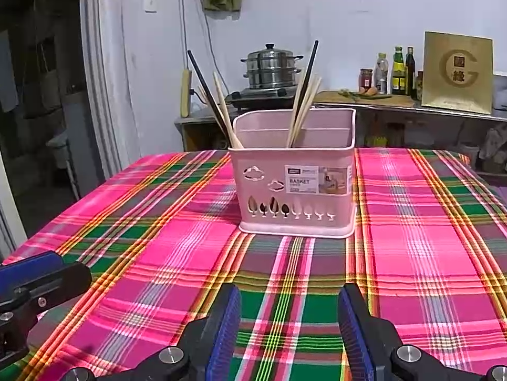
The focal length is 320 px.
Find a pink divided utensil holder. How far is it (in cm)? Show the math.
Pixel: (299, 190)
Endpoints: (234, 173), (353, 173)
Size in pixels = 353 - 234 = 119 px
Physical size: about 14.0 cm
Depth = focal length * physical size / size in pixels = 320 * 14.0 / 119 = 37.6 cm
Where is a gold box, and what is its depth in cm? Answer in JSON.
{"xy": [456, 61], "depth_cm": 102.5}
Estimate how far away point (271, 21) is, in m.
1.584
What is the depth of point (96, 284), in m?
0.318
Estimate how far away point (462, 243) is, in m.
0.344
